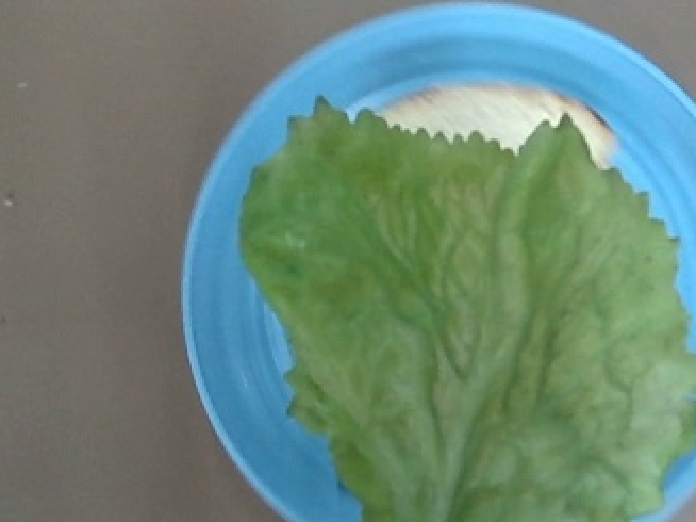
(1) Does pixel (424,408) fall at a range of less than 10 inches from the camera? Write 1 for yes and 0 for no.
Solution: 1
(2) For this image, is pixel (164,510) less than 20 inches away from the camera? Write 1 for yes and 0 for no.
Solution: 1
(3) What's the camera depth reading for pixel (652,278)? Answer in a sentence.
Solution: The distance between the lens and pixel (652,278) is 6.0 inches.
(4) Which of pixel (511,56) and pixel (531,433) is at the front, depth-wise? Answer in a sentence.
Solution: For pixel (511,56) versus pixel (531,433), closer to the camera is pixel (531,433).
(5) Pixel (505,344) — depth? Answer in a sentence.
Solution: Seen from the camera, pixel (505,344) lies at a depth of 5.7 inches.
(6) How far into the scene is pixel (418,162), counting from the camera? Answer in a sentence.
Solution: The estimated depth of pixel (418,162) from the camera is 6.6 inches.
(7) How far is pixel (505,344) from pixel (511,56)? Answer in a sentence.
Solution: The direct distance between pixel (505,344) and pixel (511,56) works out to 6.7 inches.
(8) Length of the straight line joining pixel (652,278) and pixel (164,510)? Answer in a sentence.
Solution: The straight-line distance between pixel (652,278) and pixel (164,510) is 8.5 inches.
